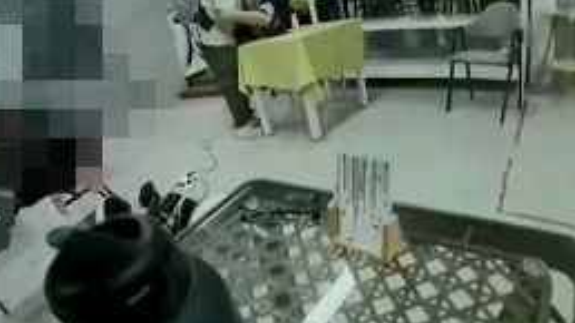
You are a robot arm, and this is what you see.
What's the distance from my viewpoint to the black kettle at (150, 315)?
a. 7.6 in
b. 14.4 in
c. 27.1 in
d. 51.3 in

a. 7.6 in

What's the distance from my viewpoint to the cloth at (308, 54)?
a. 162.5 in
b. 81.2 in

b. 81.2 in

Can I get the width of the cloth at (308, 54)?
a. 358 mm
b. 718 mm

a. 358 mm

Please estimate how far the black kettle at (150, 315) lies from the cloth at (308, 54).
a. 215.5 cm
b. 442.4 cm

a. 215.5 cm

